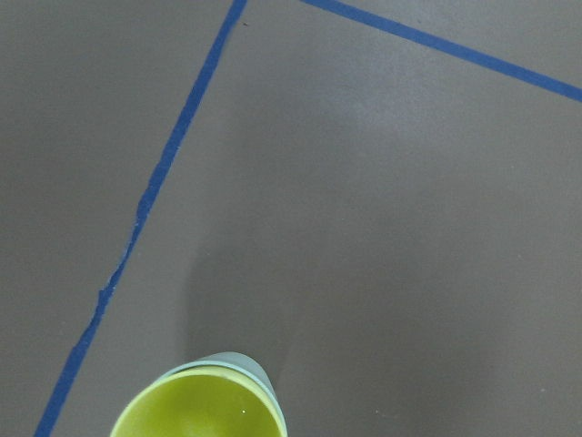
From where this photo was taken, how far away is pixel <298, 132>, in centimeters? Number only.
30.8

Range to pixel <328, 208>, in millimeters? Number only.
302

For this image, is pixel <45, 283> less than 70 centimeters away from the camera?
yes

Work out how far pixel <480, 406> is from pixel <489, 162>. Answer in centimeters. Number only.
17.2

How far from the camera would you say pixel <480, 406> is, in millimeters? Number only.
288

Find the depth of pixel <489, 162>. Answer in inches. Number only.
12.2

